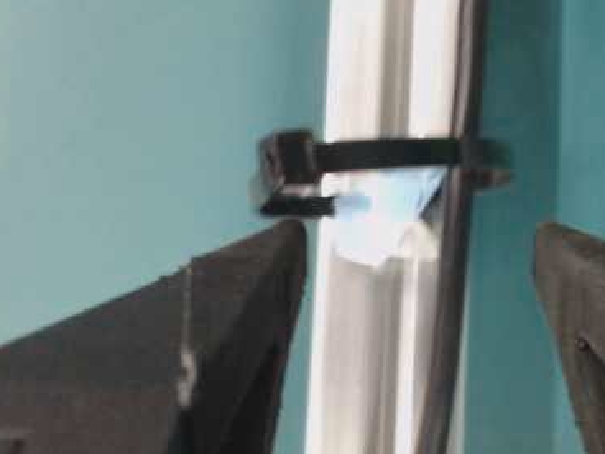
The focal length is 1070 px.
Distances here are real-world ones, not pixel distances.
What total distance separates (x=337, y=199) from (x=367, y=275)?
1.7cm

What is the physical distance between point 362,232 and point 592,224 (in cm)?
6.1

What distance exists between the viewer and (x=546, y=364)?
0.226 metres

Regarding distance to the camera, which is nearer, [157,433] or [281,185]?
[157,433]

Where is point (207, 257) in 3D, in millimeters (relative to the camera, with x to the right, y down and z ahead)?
(-11, 4, 129)

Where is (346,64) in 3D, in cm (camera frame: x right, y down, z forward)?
(0.9, -3.2, 21.2)

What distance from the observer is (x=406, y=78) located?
21.1 centimetres

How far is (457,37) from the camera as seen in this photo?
20.9cm

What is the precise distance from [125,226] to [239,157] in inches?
1.14

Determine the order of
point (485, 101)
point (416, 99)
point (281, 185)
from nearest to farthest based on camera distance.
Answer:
1. point (281, 185)
2. point (416, 99)
3. point (485, 101)

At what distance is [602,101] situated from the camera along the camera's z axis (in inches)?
9.18

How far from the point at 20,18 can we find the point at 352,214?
9.8 cm

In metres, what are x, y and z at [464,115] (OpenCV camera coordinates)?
(0.031, -0.021, 0.205)

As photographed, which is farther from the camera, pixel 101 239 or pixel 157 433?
pixel 101 239

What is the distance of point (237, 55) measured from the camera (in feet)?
0.789

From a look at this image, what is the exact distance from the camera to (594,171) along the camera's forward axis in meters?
0.231

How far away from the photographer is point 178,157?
0.238 m

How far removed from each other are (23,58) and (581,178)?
0.416ft

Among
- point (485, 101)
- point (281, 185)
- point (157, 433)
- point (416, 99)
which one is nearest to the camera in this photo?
point (157, 433)

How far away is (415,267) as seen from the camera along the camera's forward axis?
0.202 metres

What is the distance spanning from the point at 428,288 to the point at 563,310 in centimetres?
5.8

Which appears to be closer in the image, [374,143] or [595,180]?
[374,143]

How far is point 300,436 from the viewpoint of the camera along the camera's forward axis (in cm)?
22.6
